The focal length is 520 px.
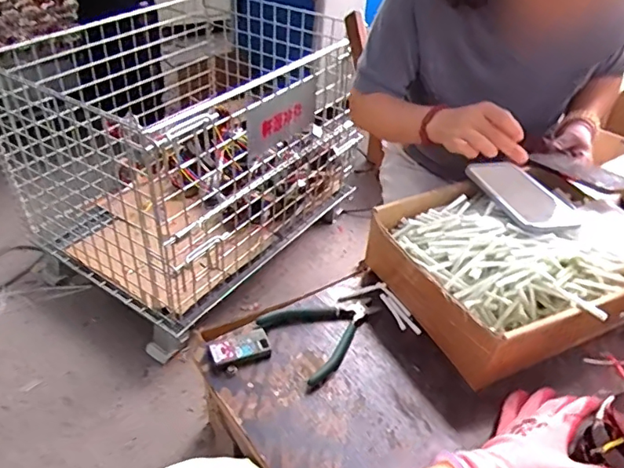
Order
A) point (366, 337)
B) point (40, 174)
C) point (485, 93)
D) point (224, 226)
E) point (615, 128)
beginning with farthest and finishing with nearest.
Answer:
point (615, 128)
point (40, 174)
point (224, 226)
point (485, 93)
point (366, 337)

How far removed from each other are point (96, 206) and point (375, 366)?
1.112 metres

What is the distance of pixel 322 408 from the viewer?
0.552m

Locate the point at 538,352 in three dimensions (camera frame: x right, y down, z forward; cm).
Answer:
(25.5, 13.3, 59.5)

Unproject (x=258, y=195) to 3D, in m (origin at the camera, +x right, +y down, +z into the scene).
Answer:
(-0.129, -0.091, 1.262)

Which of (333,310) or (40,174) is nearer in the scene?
(333,310)

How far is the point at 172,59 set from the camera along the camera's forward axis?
1634mm

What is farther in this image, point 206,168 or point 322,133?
point 322,133

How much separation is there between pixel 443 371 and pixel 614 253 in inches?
10.31

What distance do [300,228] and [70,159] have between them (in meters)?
0.648

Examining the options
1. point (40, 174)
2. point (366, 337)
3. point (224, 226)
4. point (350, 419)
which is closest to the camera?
point (350, 419)

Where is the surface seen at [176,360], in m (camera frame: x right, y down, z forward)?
(-0.335, 0.313, 1.276)

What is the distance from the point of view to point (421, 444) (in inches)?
20.83

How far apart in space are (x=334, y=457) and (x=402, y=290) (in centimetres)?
24.5

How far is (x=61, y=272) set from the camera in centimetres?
151.1

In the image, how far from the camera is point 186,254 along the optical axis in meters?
1.106

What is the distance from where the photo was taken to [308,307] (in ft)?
2.134

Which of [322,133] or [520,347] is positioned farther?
[322,133]

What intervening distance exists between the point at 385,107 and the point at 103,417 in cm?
90.0

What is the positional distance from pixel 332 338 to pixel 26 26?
87.73 inches

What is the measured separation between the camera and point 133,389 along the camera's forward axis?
3.971 feet

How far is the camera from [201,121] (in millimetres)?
984

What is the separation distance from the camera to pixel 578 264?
24.53 inches
